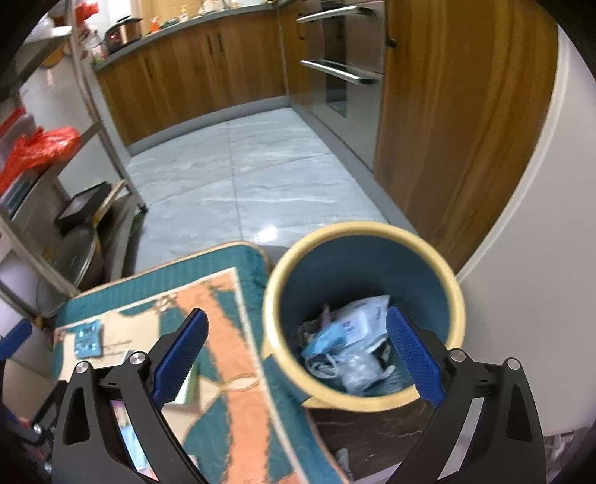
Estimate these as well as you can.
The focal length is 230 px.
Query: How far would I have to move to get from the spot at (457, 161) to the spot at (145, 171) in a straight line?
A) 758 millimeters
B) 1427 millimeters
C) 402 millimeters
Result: B
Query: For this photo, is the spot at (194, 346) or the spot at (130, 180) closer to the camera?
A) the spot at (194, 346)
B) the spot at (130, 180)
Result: A
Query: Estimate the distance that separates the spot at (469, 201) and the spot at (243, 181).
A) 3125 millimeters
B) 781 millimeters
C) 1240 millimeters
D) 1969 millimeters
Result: B
